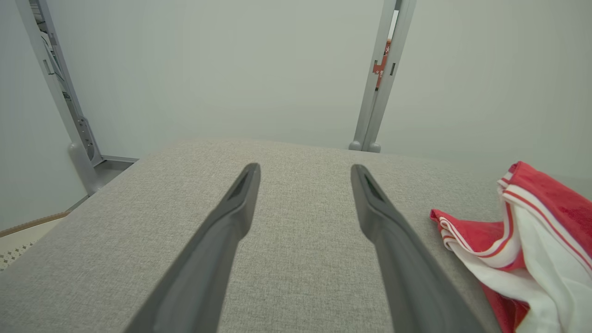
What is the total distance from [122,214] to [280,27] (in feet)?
1.92

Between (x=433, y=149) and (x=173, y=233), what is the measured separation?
2.679ft

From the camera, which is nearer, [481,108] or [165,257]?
[165,257]

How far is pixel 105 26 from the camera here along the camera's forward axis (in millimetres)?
635

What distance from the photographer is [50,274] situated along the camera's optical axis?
0.19 m

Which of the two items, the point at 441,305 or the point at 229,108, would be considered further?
the point at 229,108

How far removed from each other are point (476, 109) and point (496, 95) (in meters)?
0.07

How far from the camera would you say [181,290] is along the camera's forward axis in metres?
0.06

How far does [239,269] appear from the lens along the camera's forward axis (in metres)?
0.20

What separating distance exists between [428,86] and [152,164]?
73.9 centimetres

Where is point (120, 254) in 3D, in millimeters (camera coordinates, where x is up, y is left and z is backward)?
(-93, 173, -214)

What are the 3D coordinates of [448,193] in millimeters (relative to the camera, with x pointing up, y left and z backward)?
(-50, -224, -330)

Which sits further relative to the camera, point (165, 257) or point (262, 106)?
point (262, 106)

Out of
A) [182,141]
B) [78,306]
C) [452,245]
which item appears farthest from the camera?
[182,141]

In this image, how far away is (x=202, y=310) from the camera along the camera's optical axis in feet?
0.19

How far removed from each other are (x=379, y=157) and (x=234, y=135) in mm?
533

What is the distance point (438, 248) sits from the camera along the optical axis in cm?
24.0

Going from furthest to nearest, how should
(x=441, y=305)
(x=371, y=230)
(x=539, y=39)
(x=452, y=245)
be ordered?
(x=539, y=39) > (x=452, y=245) > (x=371, y=230) > (x=441, y=305)

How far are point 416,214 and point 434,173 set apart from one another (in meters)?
0.14

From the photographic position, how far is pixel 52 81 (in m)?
0.53

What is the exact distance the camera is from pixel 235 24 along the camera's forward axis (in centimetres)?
62.2

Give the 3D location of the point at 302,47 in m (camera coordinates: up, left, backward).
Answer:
(0.320, -0.015, -0.645)

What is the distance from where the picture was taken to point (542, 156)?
761 mm
